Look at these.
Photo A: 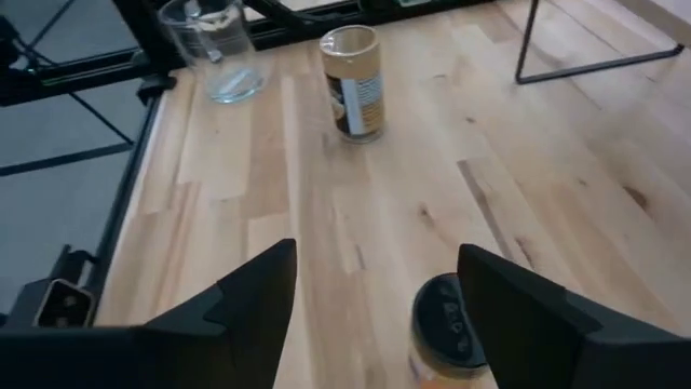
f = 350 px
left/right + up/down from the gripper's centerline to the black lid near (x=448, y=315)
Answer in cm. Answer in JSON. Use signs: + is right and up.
{"right_cm": 3.7, "up_cm": -5.4}
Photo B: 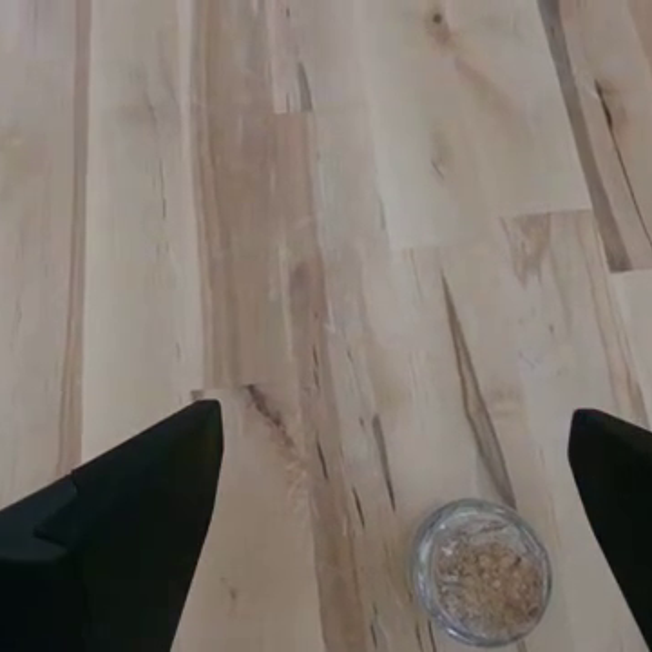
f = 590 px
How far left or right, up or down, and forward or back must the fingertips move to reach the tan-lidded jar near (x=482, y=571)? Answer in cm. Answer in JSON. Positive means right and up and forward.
{"right_cm": 2.7, "up_cm": -6.2, "forward_cm": 3.1}
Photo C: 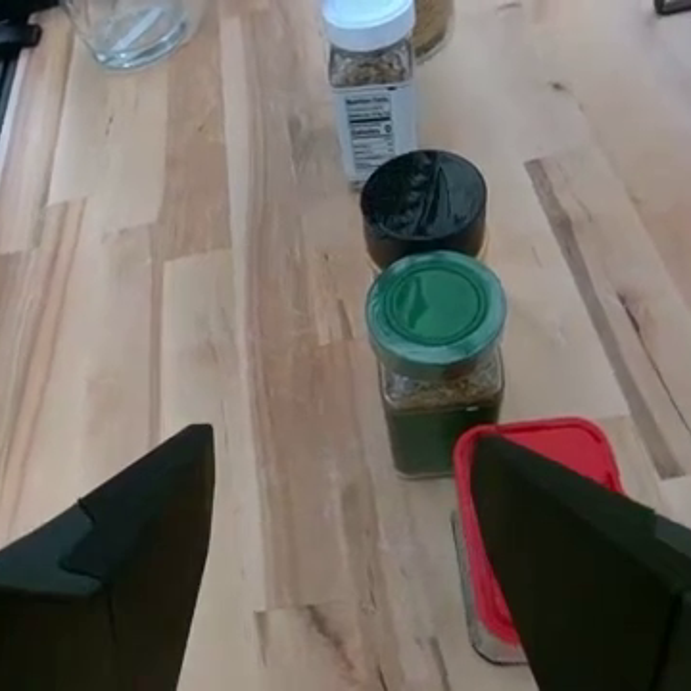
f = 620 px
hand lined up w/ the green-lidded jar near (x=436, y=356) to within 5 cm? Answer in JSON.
{"estimate": true}
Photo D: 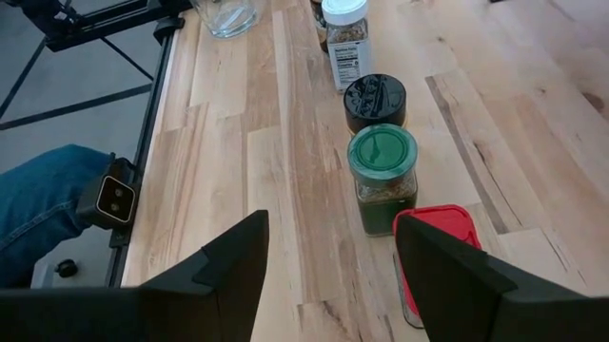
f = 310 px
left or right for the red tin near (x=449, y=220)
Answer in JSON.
{"estimate": "right"}
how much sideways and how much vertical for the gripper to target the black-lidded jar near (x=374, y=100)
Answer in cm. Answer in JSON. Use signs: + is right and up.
{"right_cm": 3.8, "up_cm": 2.8}
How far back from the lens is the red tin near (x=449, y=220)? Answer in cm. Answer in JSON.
{"estimate_cm": 19.2}
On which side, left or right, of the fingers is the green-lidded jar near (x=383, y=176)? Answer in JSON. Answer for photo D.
{"estimate": "right"}
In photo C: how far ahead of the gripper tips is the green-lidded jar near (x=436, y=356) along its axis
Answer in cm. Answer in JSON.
{"estimate_cm": 8.4}
